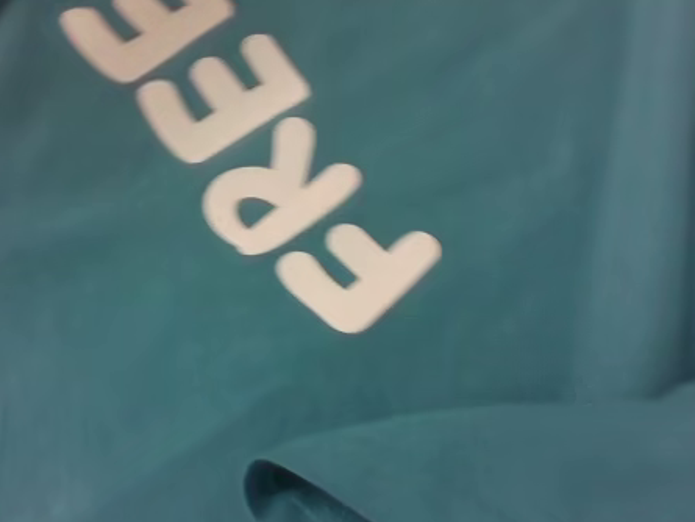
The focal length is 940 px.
far object the surface at (322,371) vs the surface at (559,50)	The surface at (559,50)
the surface at (417,97) depth from viewpoint	33.2 centimeters
the surface at (456,300) camera distance	30.1 centimeters
measured depth of the surface at (174,338)	28.5 centimeters
the surface at (673,36) range from camera	34.4 centimeters
point-to-point distance the surface at (322,371)–the surface at (456,300)	4.9 centimeters
the surface at (597,319) distance to camera	30.2 centimeters
distance the surface at (597,319) to the surface at (417,97)	9.7 centimeters
